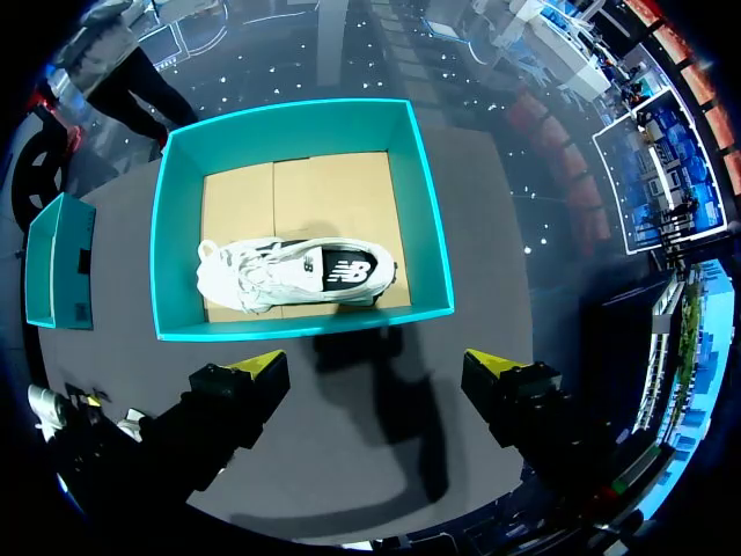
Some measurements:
Quick one: is the shoe located at (252, 275) under 0.05 metres wide? Answer in JSON.

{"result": false}

Farther one, the insole or the shoe located at (252, 275)? Answer in JSON.

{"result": "insole"}

